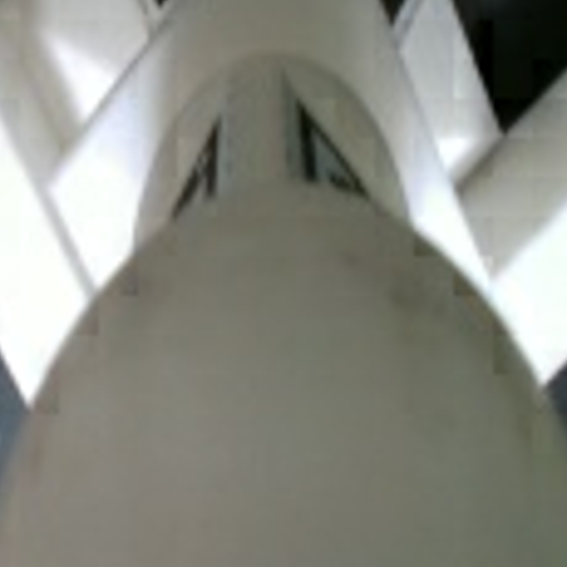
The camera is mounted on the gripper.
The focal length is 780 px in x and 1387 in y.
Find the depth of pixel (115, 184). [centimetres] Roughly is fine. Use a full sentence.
In camera coordinates, pixel (115, 184) has a depth of 13 centimetres.
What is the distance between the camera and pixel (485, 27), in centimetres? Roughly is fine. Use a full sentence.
The distance between the lens and pixel (485, 27) is 20 centimetres.
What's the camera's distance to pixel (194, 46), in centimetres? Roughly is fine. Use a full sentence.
The distance from the camera to pixel (194, 46) is 13 centimetres.
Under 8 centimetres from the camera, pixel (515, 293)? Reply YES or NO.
NO
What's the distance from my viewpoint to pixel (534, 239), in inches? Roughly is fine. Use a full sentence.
The distance from the camera to pixel (534, 239) is 7 inches.
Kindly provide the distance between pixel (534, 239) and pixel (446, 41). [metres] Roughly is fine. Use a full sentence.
The estimated distance from pixel (446, 41) to pixel (534, 239) is 0.03 metres.
